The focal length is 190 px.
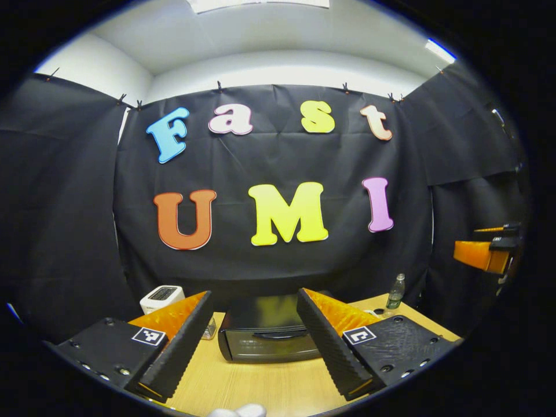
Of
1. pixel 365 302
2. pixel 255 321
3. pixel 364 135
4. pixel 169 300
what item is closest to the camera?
pixel 255 321

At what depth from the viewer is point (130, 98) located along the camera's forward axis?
71.2 cm

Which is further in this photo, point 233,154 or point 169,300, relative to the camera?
point 233,154

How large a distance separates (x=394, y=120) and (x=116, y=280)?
1865 millimetres

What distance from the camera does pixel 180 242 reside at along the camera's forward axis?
71.1 cm

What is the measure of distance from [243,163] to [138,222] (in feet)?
1.981

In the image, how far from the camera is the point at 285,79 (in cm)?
90.6

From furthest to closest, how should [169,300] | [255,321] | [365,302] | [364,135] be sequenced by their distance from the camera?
1. [364,135]
2. [365,302]
3. [169,300]
4. [255,321]

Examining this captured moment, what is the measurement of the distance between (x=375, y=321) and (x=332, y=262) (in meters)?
0.729

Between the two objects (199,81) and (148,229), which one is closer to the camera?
(148,229)

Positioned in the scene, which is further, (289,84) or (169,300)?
(289,84)

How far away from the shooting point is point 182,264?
692 mm

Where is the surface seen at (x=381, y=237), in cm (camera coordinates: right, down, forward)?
(51.8, 15.5, 80.6)

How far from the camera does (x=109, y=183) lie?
0.610 metres

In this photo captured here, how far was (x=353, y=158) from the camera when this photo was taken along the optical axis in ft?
2.745

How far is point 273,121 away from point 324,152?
0.996 ft

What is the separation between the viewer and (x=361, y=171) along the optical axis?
2.754 feet

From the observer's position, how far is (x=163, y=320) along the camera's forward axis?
75mm

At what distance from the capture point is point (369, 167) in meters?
0.847

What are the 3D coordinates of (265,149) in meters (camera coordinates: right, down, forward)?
(-0.053, -0.313, 0.817)

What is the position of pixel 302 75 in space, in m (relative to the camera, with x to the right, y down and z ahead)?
(0.195, -1.002, 0.919)

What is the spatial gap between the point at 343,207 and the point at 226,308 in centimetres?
75.0

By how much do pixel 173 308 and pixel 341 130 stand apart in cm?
105.0
